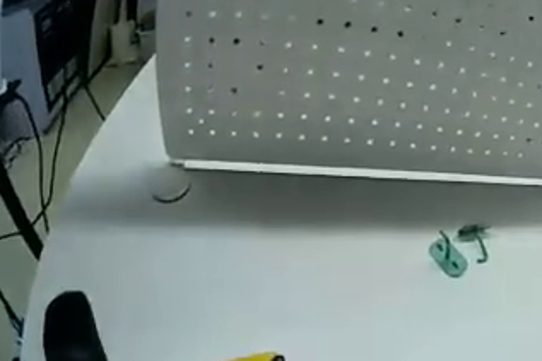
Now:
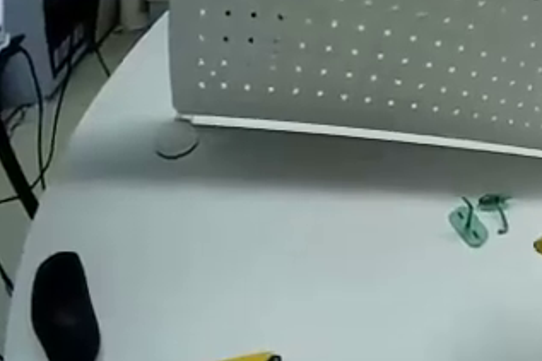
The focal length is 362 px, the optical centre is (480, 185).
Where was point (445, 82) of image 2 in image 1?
[420, 120]
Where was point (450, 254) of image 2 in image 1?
[434, 285]
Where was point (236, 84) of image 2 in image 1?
[223, 131]
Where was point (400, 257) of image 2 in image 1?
[384, 290]
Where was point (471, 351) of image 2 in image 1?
out of view
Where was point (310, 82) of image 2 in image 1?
[292, 127]
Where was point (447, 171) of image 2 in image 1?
[427, 205]
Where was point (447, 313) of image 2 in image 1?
[429, 341]
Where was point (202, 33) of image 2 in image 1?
[188, 84]
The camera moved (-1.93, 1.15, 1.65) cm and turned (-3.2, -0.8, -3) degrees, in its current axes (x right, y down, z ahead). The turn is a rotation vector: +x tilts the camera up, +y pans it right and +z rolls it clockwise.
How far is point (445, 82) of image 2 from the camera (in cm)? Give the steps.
In image 1: (420, 120)
Lens distortion: small
With the camera's turn undone = (420, 120) rotated by (3.2, 0.8, 3) degrees = (429, 96)
Disparity in x = 429 − 445 = -16 px
Pixels from centre = 429 − 480 = -51 px
Depth = (focal length × move right − pixels from centre × move ahead) / disparity = (362 × (-1.93) − (-51) × 1.65) / (-16) = (-698.66 − (-84.15)) / (-16) = -614.51 / (-16) = 38.4 cm
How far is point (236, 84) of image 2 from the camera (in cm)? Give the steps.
In image 1: (223, 131)
Lens distortion: too large to triangulate
Depth ≈ 28.8 cm
